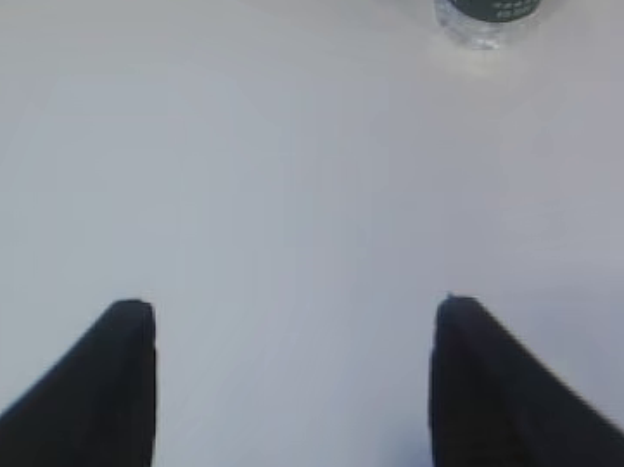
Seen from the camera, the point at column 526, row 371 lies at a depth of 10.0 cm.
Seen from the camera, the point at column 493, row 410 lies at a depth of 9.4 cm.
Seen from the camera, the point at column 543, row 220 lies at a depth of 44.9 cm.
Seen from the camera, the point at column 139, row 343 lies at a depth of 10.6 cm.
Seen from the camera, the point at column 95, row 165 lies at a depth of 45.5 cm.
Seen from the camera, the point at column 507, row 57 lies at a depth of 49.4 cm.
